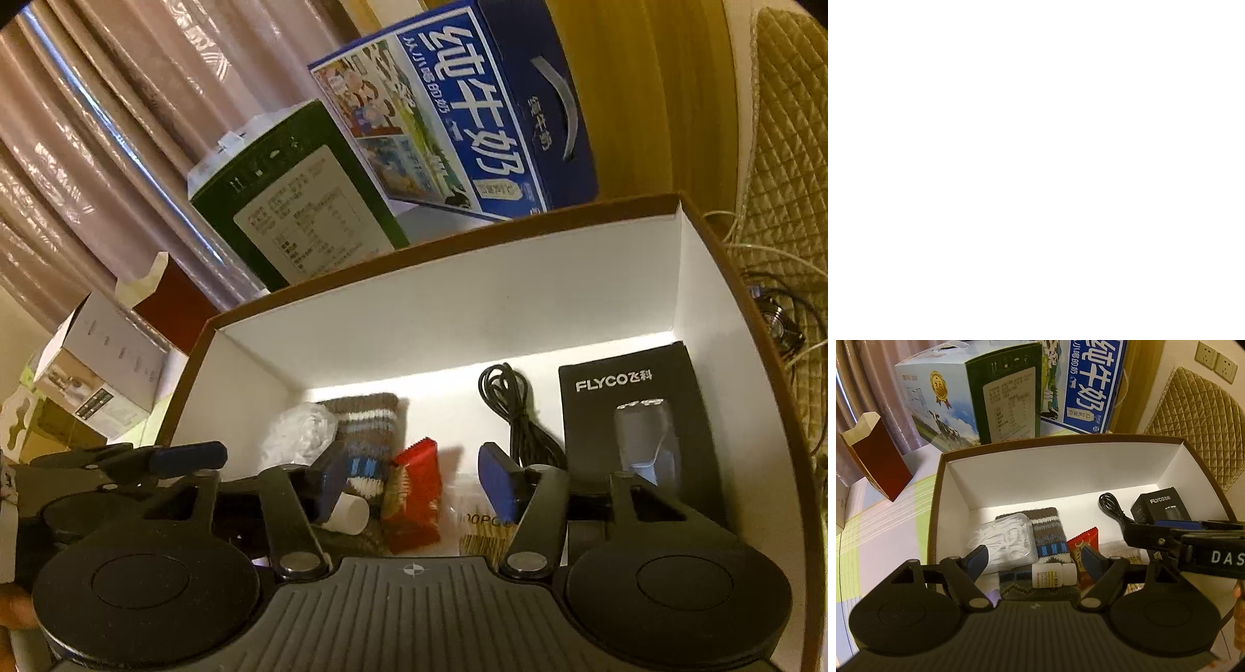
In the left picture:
Prompt: Could you estimate how far point column 469, row 31 is from the camera?
A) 27.7 centimeters
B) 19.5 centimeters
Response: B

Prompt: What's the range from the camera to the toothpick pack at column 482, row 526?
A) 19.8 centimeters
B) 13.4 centimeters
Response: A

Prompt: Tell me the distance from the viewpoint to the grey box at column 109, row 371.
A) 9.4 centimeters
B) 42.8 centimeters
C) 25.9 centimeters
D) 15.6 centimeters
Response: B

